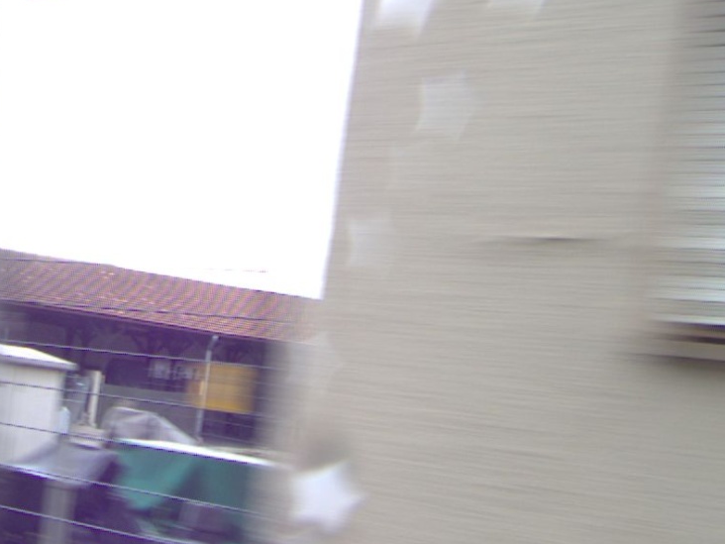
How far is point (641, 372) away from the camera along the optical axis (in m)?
3.72

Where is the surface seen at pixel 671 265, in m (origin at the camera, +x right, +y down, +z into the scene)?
(1.01, 0.00, 3.72)

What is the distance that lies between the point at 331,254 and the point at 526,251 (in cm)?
75

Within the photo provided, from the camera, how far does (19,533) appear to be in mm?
8564

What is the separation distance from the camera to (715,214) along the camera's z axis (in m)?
3.70

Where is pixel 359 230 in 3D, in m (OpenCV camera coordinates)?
(-0.04, -0.16, 4.10)

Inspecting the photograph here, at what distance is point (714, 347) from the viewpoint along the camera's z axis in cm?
361

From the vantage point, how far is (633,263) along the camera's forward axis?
12.4 ft

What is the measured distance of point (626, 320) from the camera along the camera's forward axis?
3758mm

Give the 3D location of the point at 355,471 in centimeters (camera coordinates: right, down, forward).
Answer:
(-4, 77, 397)

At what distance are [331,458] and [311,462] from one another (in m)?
0.08

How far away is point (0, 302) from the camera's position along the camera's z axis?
2.47 metres

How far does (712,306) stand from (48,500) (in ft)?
22.0

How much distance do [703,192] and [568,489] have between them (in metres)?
1.07

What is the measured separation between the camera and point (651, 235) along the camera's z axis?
378 centimetres

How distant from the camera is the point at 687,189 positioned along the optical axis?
3771 mm
